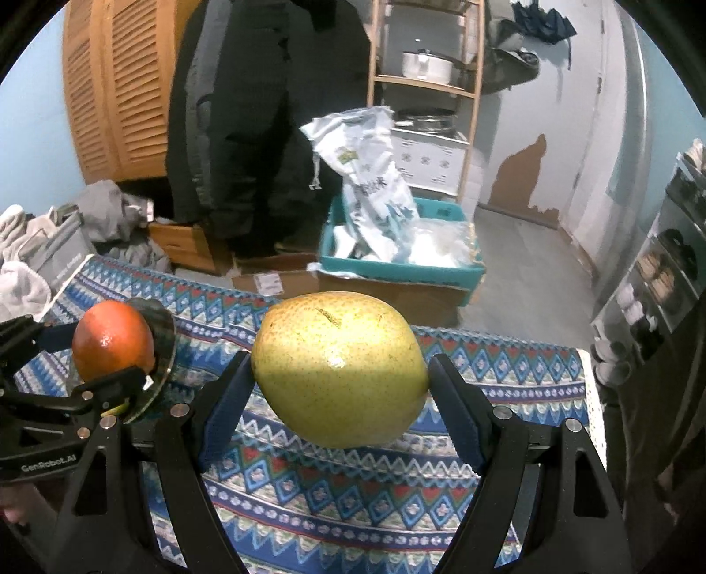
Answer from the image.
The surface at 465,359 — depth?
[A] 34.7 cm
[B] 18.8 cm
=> [A] 34.7 cm
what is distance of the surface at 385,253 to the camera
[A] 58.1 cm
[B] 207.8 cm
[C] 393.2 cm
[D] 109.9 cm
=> [A] 58.1 cm
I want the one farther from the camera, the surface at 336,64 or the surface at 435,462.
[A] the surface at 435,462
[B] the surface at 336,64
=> [B] the surface at 336,64
